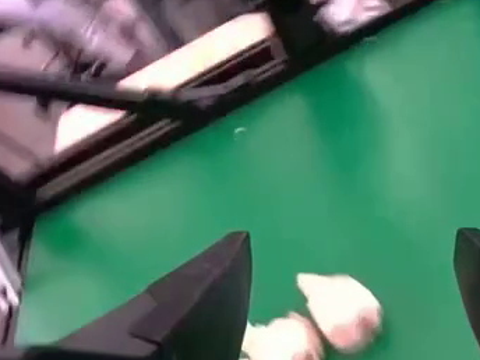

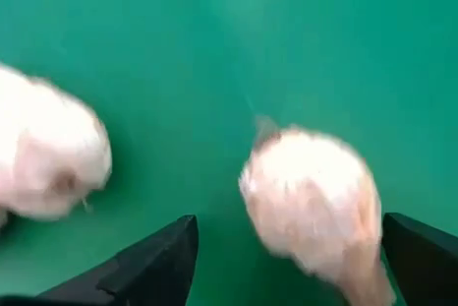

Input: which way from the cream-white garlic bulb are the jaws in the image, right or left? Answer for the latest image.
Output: Right.
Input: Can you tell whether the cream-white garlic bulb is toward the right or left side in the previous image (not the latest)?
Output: Right.
